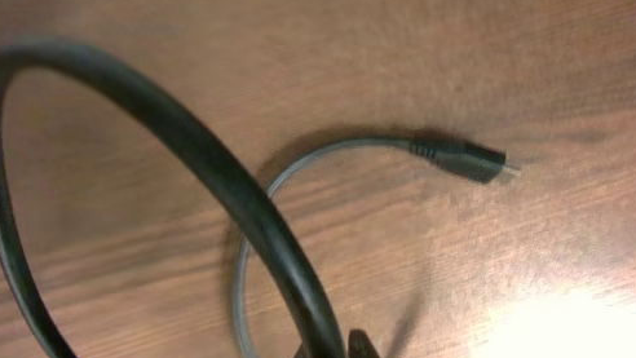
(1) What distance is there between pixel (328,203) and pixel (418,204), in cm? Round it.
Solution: I'd say 5 cm.
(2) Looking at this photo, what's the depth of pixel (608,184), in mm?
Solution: Close to 209 mm.
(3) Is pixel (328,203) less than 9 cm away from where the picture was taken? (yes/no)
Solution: no
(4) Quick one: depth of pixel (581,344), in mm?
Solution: I'd say 203 mm.
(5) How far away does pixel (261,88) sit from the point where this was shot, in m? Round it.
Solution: 0.22 m or so.
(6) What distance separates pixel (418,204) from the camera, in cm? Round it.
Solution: Depth: 21 cm.
